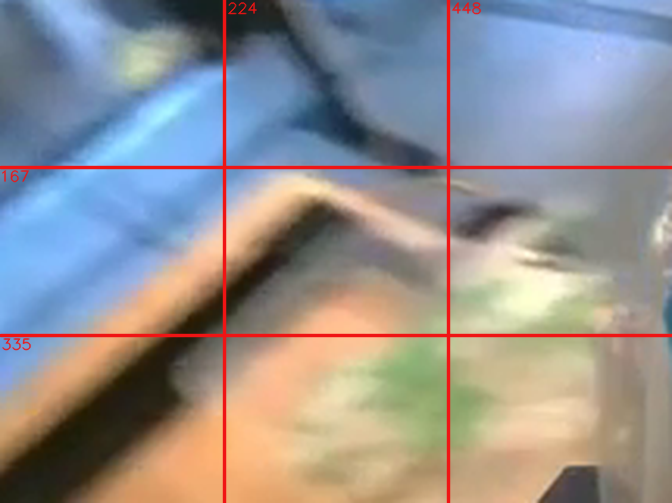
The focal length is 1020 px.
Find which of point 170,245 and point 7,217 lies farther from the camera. point 7,217
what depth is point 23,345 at approximately 3.08 m
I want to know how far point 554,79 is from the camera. approximately 2.66 m
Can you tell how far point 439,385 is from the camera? approximately 0.46 m
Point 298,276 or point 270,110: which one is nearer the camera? point 298,276
